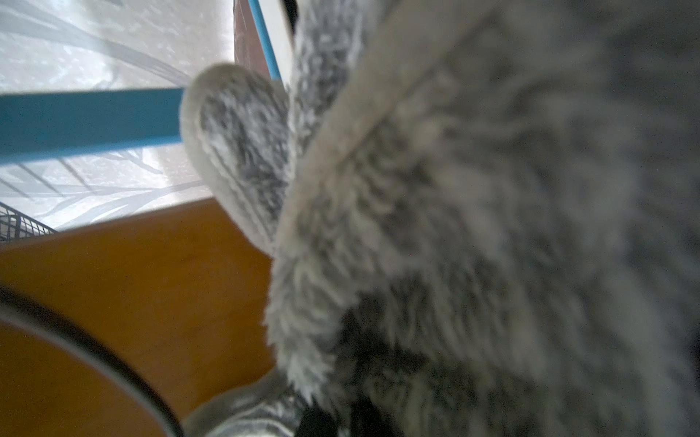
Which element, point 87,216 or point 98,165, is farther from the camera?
point 87,216

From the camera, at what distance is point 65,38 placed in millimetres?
229

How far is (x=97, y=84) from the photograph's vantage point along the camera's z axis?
274 mm

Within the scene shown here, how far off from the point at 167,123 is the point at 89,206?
527mm

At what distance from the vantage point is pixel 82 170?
0.373 m

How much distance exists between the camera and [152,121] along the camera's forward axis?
9.6 centimetres

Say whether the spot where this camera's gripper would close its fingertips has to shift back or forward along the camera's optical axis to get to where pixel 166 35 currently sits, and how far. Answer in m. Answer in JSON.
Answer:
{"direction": "forward", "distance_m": 0.160}

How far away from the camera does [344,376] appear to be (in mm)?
67

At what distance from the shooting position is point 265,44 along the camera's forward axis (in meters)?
0.116

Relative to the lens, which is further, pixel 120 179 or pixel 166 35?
pixel 120 179

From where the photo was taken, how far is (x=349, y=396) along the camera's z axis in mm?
67

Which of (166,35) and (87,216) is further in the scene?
(87,216)

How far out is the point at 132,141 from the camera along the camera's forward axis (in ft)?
0.304

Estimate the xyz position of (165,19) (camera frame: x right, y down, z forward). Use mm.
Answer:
(-175, -185, 243)

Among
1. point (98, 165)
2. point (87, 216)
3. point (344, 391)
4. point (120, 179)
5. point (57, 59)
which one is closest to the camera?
point (344, 391)

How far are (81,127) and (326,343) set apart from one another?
0.360ft

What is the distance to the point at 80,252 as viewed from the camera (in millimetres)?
84

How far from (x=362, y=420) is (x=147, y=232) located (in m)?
0.096

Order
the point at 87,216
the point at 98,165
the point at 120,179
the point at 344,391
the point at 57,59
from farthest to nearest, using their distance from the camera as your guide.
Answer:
the point at 87,216 → the point at 120,179 → the point at 98,165 → the point at 57,59 → the point at 344,391

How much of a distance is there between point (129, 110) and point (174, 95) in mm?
16

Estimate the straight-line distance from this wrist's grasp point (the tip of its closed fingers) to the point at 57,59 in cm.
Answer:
37.4

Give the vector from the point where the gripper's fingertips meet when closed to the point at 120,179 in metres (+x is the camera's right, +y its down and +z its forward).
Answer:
(-0.382, -0.115, 0.325)

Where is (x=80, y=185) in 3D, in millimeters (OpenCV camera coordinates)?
(-425, -52, 398)

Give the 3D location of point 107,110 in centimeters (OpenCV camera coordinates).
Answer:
(-8.7, -3.8, 9.1)
